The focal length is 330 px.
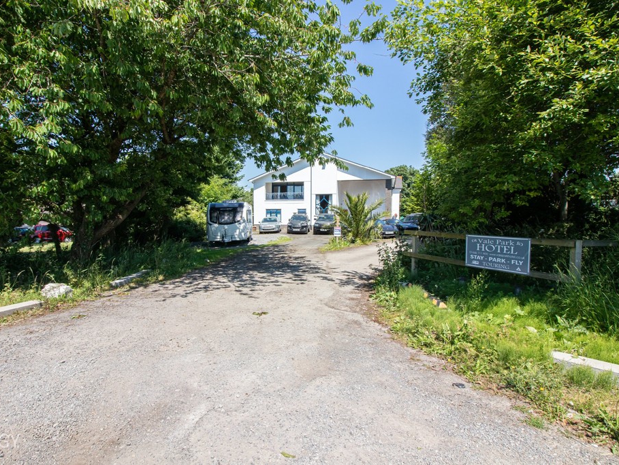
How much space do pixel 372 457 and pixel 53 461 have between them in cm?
225

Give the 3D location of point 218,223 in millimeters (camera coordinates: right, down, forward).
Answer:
(-5008, -505, 18016)

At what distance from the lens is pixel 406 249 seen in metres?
8.31

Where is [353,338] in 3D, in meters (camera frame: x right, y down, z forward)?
(0.61, 1.49, 4.70)

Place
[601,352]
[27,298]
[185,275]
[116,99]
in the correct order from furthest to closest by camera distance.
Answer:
[185,275], [116,99], [27,298], [601,352]

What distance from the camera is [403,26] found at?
6.50 meters

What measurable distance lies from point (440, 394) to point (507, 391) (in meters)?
0.68

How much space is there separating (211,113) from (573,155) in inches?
262

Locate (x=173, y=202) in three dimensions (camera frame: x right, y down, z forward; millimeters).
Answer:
(-5323, -1154, 12685)

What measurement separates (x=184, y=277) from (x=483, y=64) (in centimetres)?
795

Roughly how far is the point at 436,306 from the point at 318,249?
1059cm

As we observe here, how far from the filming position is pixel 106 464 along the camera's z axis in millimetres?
2235

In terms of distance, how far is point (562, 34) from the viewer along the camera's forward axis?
14.4ft

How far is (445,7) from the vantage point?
5.67 meters

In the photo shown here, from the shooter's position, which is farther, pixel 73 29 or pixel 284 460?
pixel 73 29

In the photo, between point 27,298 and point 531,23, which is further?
point 27,298

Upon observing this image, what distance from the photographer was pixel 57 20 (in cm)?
582

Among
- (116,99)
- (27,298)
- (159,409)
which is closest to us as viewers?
(159,409)

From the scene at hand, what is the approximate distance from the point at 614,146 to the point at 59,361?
300 inches

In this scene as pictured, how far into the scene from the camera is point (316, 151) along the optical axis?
8492 mm

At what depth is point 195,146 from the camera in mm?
9303

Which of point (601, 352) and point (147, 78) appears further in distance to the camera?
point (147, 78)

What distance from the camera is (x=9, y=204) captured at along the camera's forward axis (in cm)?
618
